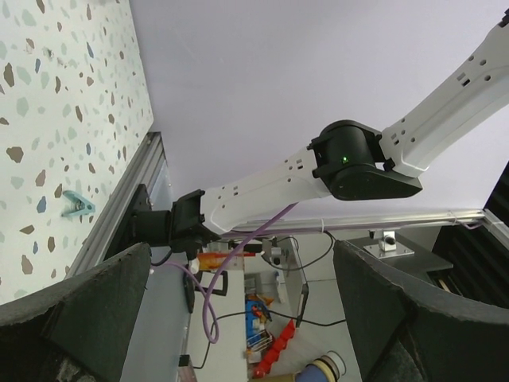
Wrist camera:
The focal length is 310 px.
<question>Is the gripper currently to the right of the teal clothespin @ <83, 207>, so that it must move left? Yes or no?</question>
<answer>yes</answer>
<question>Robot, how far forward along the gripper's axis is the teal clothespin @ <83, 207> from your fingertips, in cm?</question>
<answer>15.4 centimetres or so.</answer>
